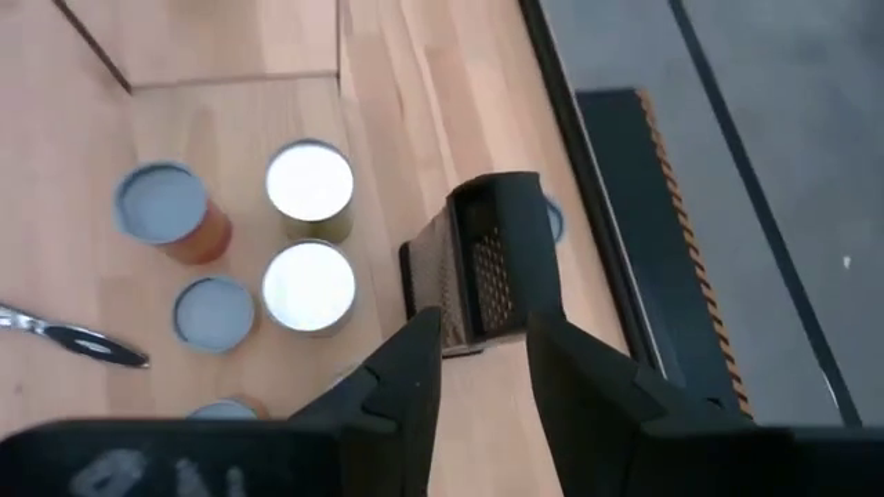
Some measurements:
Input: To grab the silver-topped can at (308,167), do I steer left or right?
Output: Hmm, left.
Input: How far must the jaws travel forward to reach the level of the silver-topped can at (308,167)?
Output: Close to 25.0 centimeters.
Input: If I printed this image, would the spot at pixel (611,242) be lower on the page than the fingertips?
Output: No.
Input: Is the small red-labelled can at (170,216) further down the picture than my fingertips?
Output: No.
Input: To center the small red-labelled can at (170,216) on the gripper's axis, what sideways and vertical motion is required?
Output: The gripper should go 21.1 centimeters left and 3.8 centimeters down.
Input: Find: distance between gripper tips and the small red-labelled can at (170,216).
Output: Distance is 31.1 centimeters.
